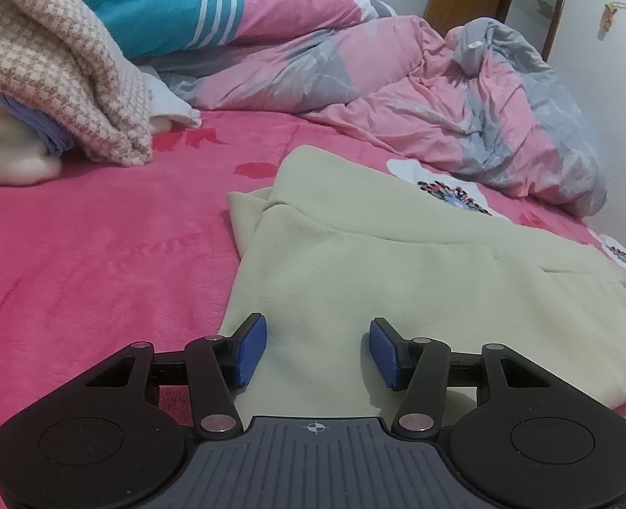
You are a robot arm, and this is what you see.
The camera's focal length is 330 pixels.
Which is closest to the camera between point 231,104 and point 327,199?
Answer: point 327,199
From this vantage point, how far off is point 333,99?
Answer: about 543 mm
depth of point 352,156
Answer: about 448 mm
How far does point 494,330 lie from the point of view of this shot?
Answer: about 152 mm
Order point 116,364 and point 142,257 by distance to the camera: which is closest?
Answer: point 116,364
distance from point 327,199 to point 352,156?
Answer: about 261 mm
